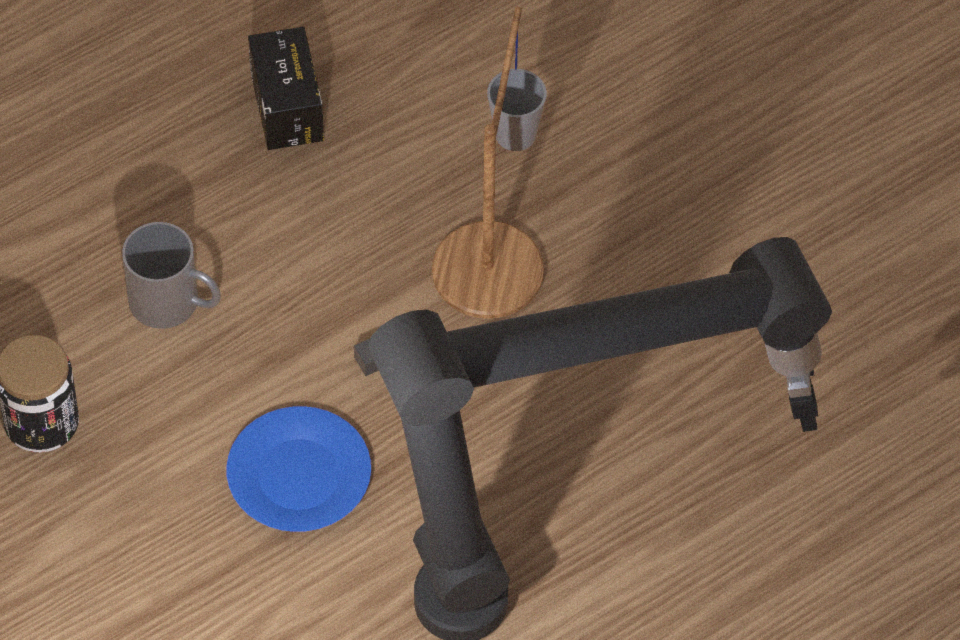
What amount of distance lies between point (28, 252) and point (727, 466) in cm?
87.6

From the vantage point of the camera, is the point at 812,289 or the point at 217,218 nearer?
the point at 812,289

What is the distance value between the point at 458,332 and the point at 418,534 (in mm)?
433

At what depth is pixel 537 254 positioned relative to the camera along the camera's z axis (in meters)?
4.821

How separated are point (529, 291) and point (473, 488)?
506mm

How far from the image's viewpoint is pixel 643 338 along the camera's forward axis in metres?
4.219

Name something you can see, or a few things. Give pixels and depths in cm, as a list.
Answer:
- cup (518, 108): 479.4 cm
- mug (163, 276): 481.2 cm

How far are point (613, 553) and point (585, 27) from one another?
0.742 meters

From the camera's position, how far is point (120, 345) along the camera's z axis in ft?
15.635

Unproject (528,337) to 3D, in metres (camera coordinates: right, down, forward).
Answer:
(0.050, 0.018, 4.150)

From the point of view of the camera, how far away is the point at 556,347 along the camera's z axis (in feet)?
13.662

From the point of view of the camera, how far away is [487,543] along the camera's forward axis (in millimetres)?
4482

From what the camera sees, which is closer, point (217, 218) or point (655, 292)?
point (655, 292)

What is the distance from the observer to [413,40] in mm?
5004

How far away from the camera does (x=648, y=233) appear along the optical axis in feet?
15.927

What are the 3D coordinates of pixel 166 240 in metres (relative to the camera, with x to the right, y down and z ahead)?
(-0.369, -0.094, 4.761)

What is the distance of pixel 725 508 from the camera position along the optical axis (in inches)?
183.25
